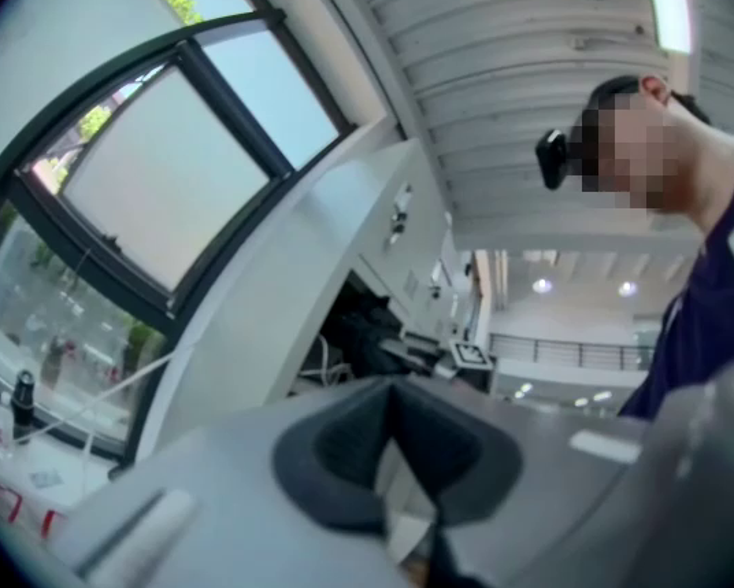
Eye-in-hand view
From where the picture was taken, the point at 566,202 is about 46.9 inches away.
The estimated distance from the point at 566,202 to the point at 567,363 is 209.5 inches.
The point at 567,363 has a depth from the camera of 156.6 inches.
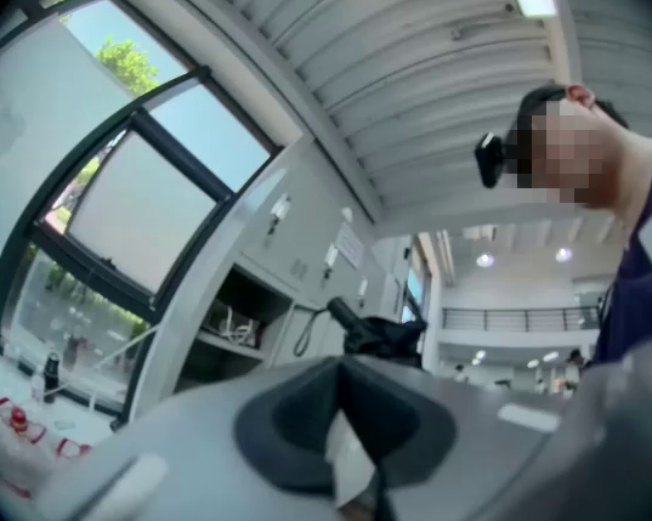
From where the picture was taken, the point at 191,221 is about 39.8 inches away.
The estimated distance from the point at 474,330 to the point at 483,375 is 55.9 inches.
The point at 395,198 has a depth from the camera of 75.5 inches.
